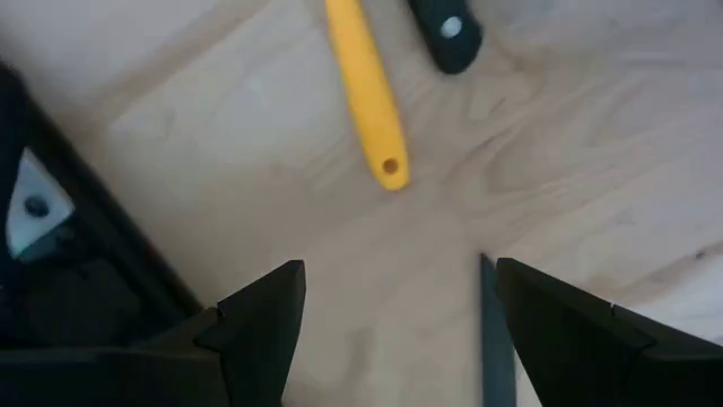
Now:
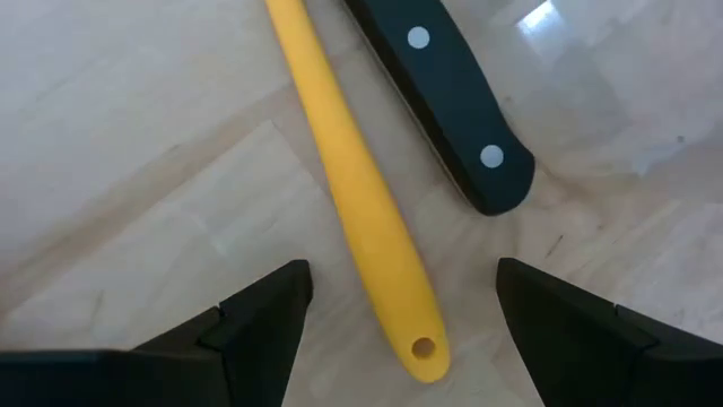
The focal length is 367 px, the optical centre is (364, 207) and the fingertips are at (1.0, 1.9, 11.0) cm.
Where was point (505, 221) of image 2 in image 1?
[464, 84]
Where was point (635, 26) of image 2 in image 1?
out of view
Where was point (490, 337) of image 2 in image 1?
[441, 168]
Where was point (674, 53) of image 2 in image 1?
out of view
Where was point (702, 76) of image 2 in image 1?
out of view
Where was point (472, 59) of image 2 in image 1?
out of view
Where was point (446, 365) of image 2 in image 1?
[406, 179]
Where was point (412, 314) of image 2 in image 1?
[387, 139]
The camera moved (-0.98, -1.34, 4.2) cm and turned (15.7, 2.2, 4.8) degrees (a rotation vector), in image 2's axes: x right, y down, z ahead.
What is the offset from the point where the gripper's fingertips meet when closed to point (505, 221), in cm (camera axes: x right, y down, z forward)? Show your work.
Same point in image 1: (464, 84)
Lens distortion: small
Corrected for the turn = (464, 84) rotated by (-15.7, -2.2, -4.8) degrees = (438, 183)
Disparity in x = 438 − 505 = -67 px
Pixels from centre = 438 − 364 = 74 px
Depth = (focal length × move right − pixels from centre × move ahead) / disparity = (367 × (-0.98) − 74 × 4.2) / (-67) = (-359.66 − 310.8) / (-67) = -670.46 / (-67) = 10.0 cm
Right of the camera = (x − centre x) × depth / focal length = (505 − 364) × 10.0 / 367 = 3.8 cm
Down from the camera = (y − centre y) × depth / focal length = (221 − 207) × 10.0 / 367 = 0.4 cm
From the fingertips = (right, down, depth) − fingertips = (3.8, 0.4, 10.0) − (1.0, 1.9, 11.0) = (2.8, -1.5, -1.0) cm
Would closing now pinch that exact spot? maybe
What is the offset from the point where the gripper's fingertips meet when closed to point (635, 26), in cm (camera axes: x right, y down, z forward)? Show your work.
Same point in image 1: out of view, so can't triangulate
Depth ≈ 9.7 cm
Right of the camera = (x − centre x) × depth / focal length = (635 − 364) × 9.7 / 367 = 7.2 cm
Down from the camera = (y − centre y) × depth / focal length = (26 − 207) × 9.7 / 367 = -4.8 cm
From the fingertips = (right, down, depth) − fingertips = (7.2, -4.8, 9.7) − (1.0, 1.9, 11.0) = (6.2, -6.7, -1.3) cm
Would closing now pinch that exact spot? no
